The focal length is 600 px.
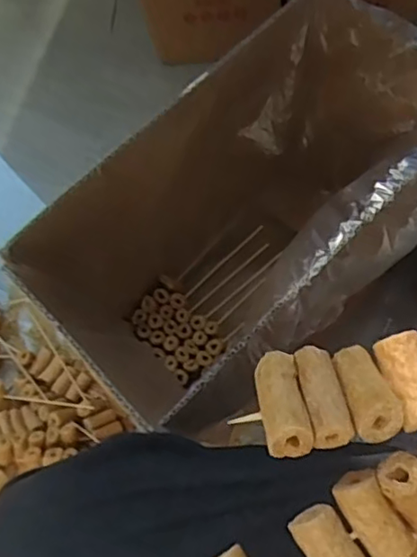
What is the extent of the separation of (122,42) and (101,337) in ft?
1.941

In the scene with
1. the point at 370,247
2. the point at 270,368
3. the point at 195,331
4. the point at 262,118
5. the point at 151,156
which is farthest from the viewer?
the point at 195,331

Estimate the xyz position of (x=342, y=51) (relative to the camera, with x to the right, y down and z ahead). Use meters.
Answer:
(0.127, -0.214, 0.558)

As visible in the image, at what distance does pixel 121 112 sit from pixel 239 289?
13.66 inches

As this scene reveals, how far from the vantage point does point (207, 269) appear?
770 millimetres

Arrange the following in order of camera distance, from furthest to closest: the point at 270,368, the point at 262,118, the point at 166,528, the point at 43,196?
the point at 43,196 > the point at 262,118 > the point at 166,528 > the point at 270,368

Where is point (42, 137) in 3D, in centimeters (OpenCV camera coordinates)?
(-24.1, -20.7, 90.9)

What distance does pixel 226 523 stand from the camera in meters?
0.356

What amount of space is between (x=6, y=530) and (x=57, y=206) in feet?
0.830

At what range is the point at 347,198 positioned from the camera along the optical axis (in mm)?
485

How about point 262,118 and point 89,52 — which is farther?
point 89,52

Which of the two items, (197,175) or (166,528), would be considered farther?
(197,175)

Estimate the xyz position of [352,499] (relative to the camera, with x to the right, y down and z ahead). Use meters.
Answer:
(0.057, 0.087, 0.232)

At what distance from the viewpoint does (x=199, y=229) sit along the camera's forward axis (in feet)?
2.298

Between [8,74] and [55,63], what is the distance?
0.266 feet

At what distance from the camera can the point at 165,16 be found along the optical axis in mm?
844

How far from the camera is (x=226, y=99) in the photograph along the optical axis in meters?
0.559

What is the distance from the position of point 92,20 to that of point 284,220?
0.465 meters

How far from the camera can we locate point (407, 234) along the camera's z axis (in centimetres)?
47.9

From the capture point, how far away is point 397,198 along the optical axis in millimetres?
462

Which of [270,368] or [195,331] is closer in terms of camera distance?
[270,368]

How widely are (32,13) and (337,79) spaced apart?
642mm

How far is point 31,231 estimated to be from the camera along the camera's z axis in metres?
0.507
